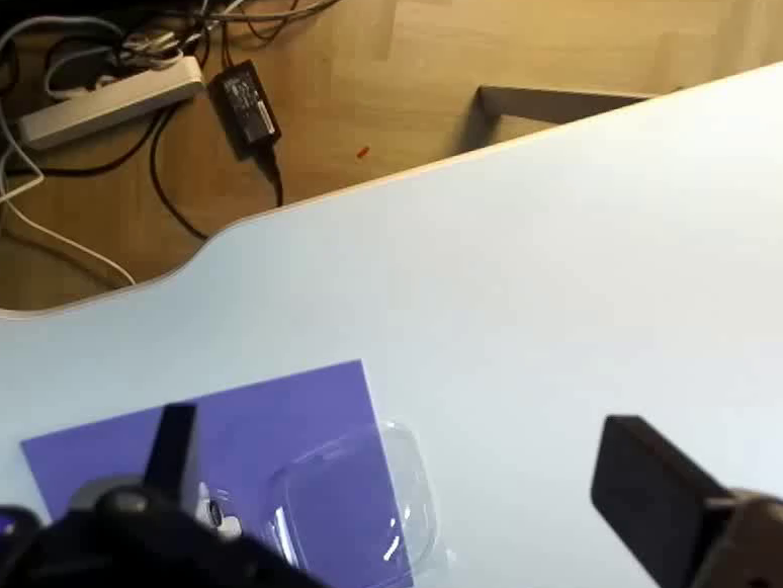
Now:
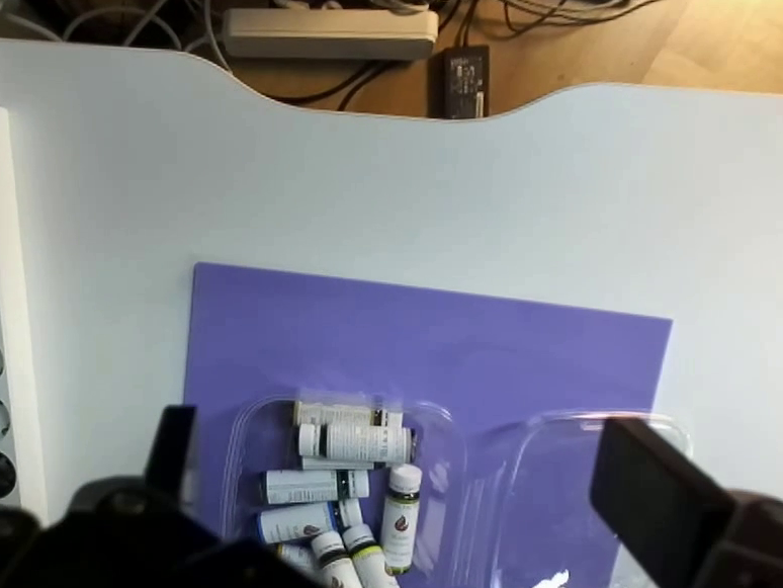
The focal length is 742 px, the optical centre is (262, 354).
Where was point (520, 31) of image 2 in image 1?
[272, 37]
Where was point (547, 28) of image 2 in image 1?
[294, 24]
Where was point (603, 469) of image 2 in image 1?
on the gripper
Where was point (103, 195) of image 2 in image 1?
out of view
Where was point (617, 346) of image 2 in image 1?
[332, 390]
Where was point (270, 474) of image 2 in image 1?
hidden
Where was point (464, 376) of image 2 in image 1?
[239, 447]
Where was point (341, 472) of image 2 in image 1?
hidden
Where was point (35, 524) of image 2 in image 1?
on the gripper
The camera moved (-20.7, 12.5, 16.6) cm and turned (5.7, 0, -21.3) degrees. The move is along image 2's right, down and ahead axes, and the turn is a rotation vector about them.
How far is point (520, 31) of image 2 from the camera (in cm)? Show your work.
Same point in image 1: (272, 37)
Lens distortion: small
With the camera's turn undone = (272, 37) rotated by (-5.7, 0, 21.3) degrees = (369, 143)
Shift in x = 369 - 520 = -151 px
Pixels from centre = 369 - 262 = 107 px
Depth = (focal length * move right - pixels from centre * move ahead) / shift = (742 * (-20.7) - 107 * 16.6) / (-151) = (-15359.4 - 1776.2) / (-151) = -17135.6 / (-151) = 113.5 cm
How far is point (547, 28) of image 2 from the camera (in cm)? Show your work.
Same point in image 1: (294, 24)
Lens distortion: small
With the camera's turn undone = (294, 24) rotated by (-5.7, 0, 21.3) degrees = (393, 140)
Shift in x = 393 - 547 = -154 px
Pixels from centre = 393 - 262 = 131 px
Depth = (focal length * move right - pixels from centre * move ahead) / shift = (742 * (-20.7) - 131 * 16.6) / (-154) = (-15359.4 - 2174.6) / (-154) = -17534 / (-154) = 113.9 cm
